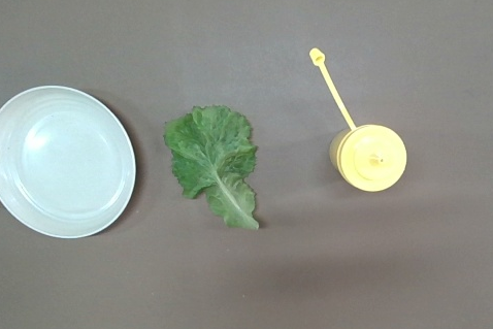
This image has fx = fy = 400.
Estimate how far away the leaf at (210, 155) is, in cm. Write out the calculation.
Real size ≈ 13.5 cm
Edge pixels: (209, 106), (212, 209)
Size in pixels = √((212 - 209)² + (209 - 106)²) = 103 px
Depth = focal length × real size / size in pixels = 400 × 13.5 / 103 = 52.4 cm
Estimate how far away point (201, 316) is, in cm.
58.0
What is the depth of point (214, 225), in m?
0.554
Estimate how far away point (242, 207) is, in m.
0.528
